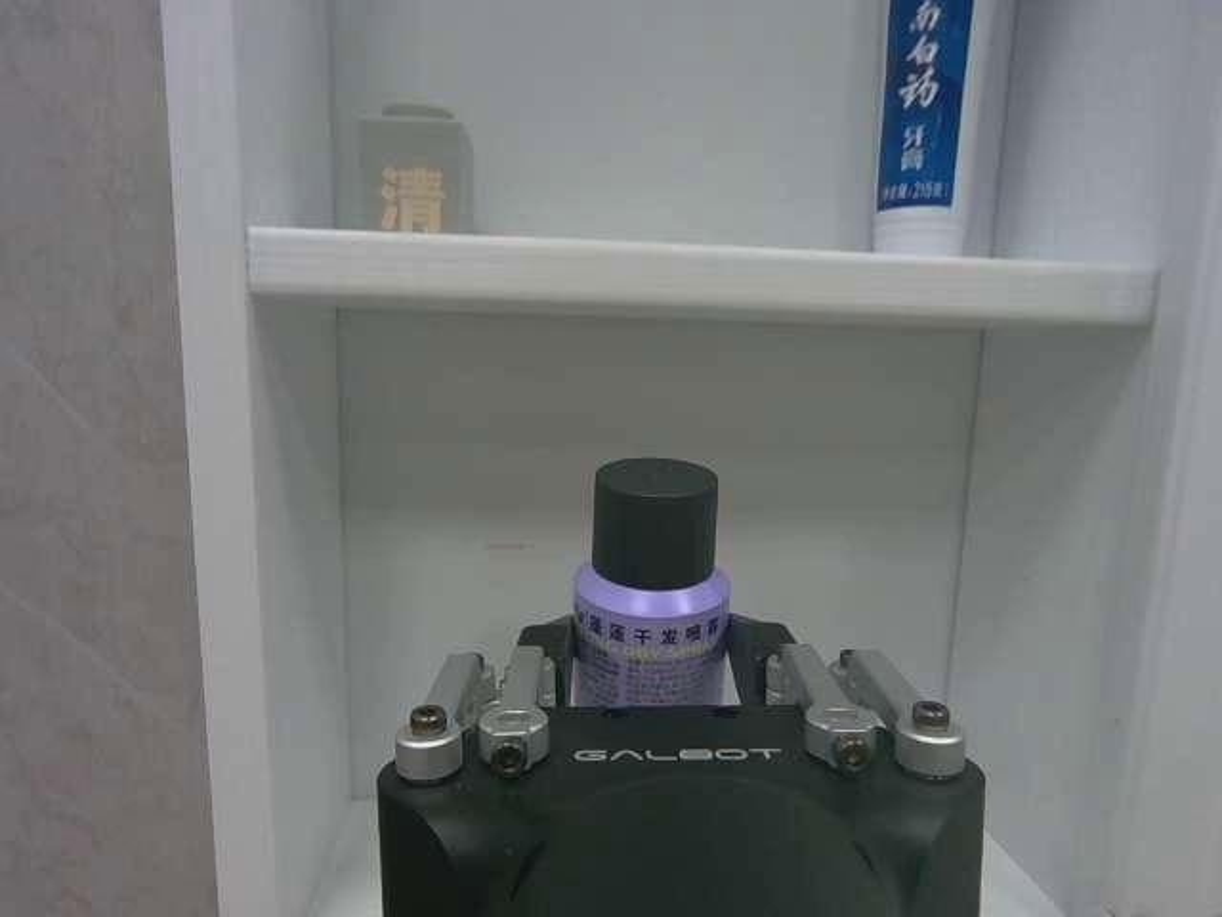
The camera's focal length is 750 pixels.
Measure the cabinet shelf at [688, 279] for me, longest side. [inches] 9.7 inches or so.
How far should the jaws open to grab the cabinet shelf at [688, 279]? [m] Around 0.019 meters across.
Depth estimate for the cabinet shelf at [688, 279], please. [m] I'd estimate 0.201 meters.
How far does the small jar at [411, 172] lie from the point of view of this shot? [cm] Close to 22.4 centimeters.
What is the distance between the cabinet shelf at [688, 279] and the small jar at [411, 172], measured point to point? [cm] Roughly 9.2 centimeters.
